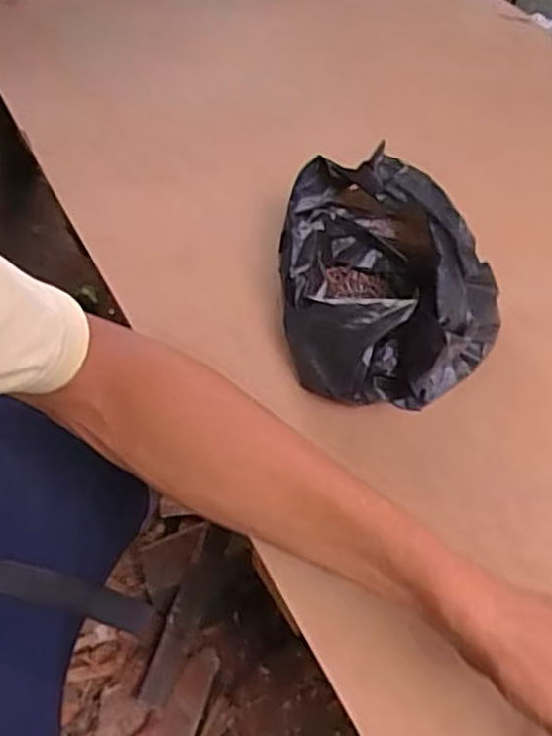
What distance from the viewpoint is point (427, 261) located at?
59.5 cm

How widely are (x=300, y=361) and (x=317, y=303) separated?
0.04 meters

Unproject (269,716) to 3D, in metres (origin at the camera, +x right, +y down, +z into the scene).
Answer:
(-0.006, 0.339, 0.723)

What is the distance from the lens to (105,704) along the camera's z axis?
73.0cm

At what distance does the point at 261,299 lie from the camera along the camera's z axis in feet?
1.98

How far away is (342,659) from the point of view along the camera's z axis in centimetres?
44.1

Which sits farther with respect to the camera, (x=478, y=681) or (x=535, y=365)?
(x=535, y=365)

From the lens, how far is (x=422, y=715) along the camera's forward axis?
422 mm

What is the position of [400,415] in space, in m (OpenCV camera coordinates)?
(0.092, 0.035, 0.537)

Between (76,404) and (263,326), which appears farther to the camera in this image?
(263,326)

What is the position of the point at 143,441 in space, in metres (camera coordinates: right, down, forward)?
(-0.072, 0.040, 0.400)

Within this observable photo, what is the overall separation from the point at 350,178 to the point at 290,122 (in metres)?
0.24

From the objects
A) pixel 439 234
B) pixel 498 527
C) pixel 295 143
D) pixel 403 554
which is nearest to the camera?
pixel 403 554

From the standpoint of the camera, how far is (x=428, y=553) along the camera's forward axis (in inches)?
14.15

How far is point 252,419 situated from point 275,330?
0.20 m

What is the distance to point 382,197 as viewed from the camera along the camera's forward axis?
1.875 feet

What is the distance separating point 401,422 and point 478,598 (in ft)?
0.66

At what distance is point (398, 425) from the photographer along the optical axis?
0.53 m

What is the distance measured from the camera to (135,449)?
40.5 centimetres

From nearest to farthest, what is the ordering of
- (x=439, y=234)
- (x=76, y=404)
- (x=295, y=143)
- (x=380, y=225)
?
(x=76, y=404), (x=439, y=234), (x=380, y=225), (x=295, y=143)

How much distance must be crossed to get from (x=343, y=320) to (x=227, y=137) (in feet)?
1.12

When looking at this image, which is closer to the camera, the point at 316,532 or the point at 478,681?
the point at 316,532

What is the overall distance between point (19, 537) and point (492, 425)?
35.7 cm
